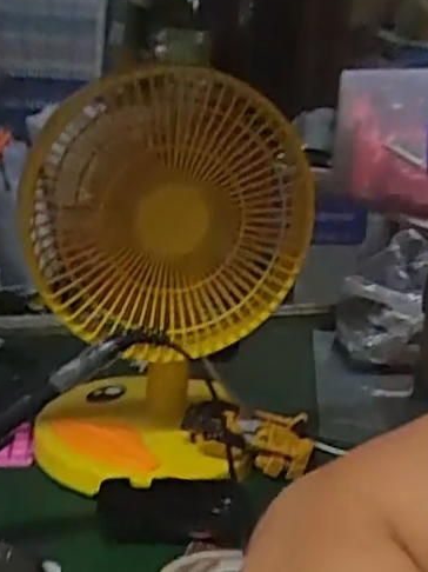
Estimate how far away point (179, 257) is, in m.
0.55
